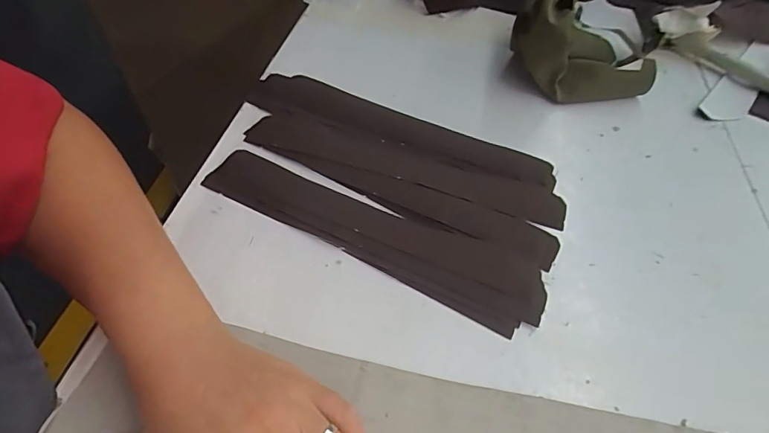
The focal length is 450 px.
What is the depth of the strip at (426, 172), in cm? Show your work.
Endpoints: (255, 124), (566, 211)
Real span ≈ 27.1 cm
Span in pixels = sqrt((566 - 255)^2 + (211 - 124)^2) = 323 px
Depth = focal length * real span / span in pixels = 450 * 27.1 / 323 = 37.8 cm
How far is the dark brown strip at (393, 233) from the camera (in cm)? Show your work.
Endpoints: (223, 162), (545, 302)
Real span ≈ 26.5 cm
Span in pixels = sqrt((545 - 223)^2 + (302 - 162)^2) = 351 px
Depth = focal length * real span / span in pixels = 450 * 26.5 / 351 = 34.0 cm
